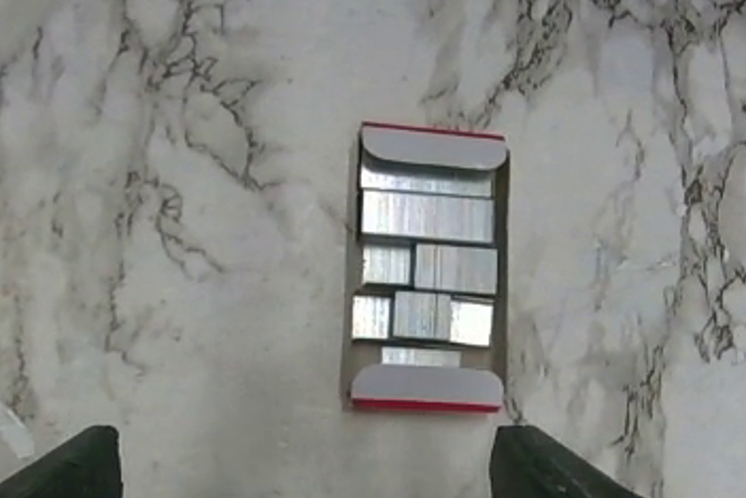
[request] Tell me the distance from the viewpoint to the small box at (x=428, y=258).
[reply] ~21.8 centimeters
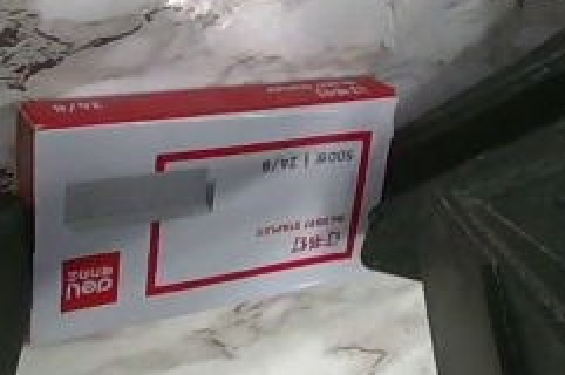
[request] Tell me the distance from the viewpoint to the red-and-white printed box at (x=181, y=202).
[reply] ~15.4 centimeters
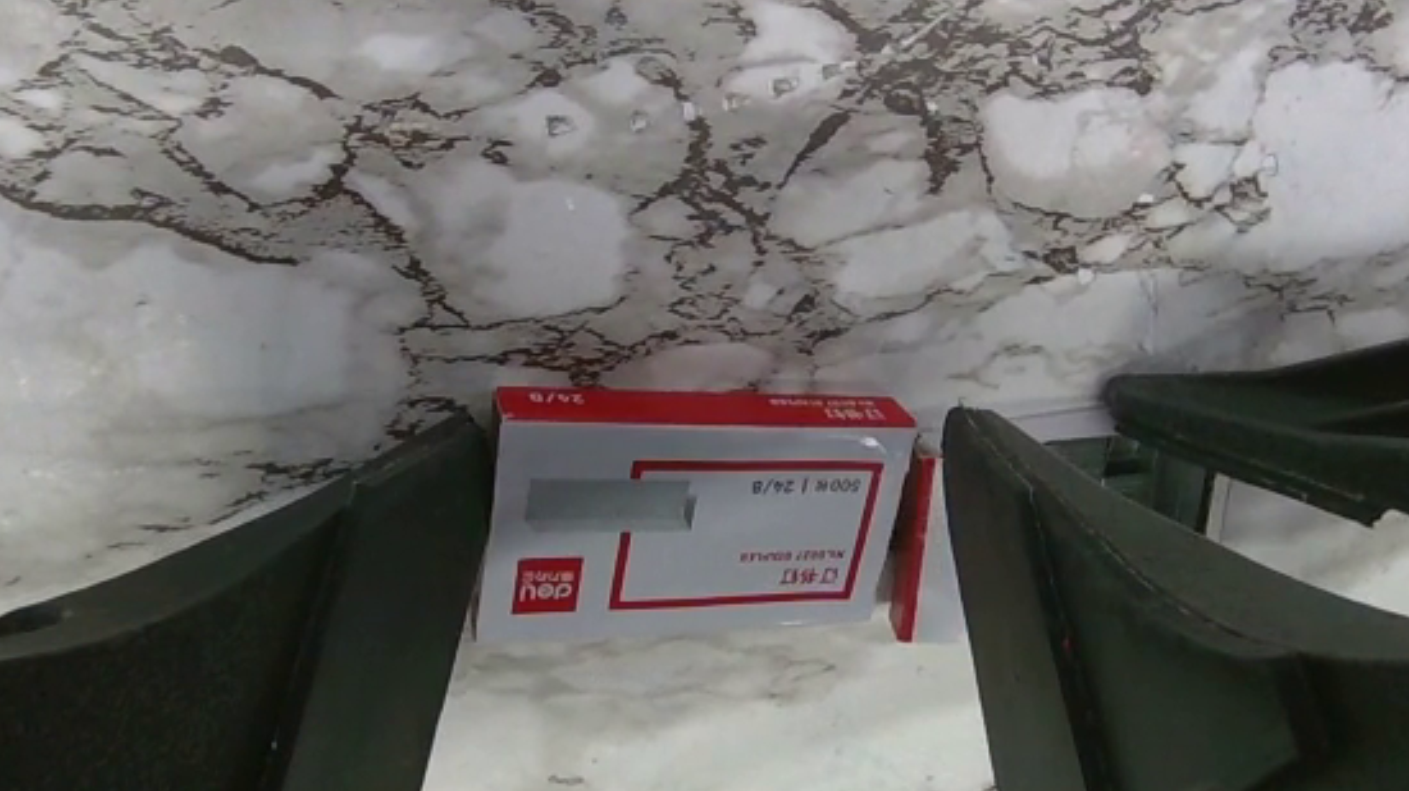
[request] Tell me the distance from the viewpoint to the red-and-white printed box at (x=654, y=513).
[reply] ~15.5 centimeters
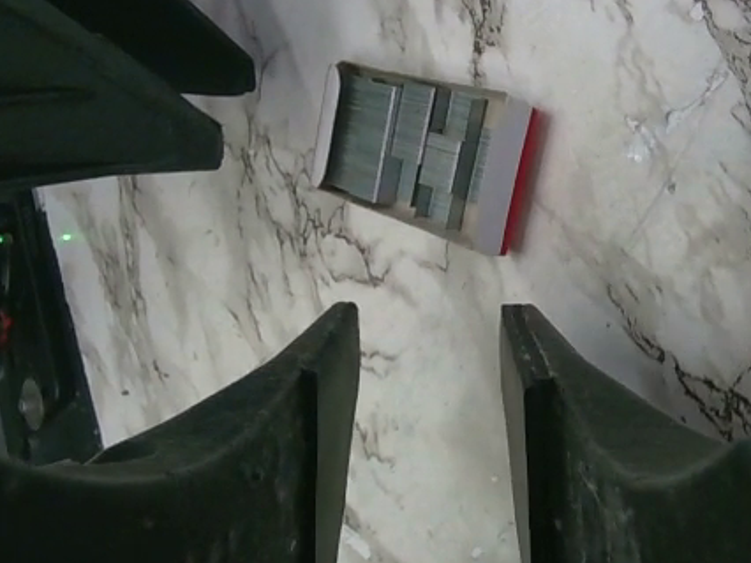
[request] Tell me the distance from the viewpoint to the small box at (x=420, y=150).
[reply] ~19.5 centimeters
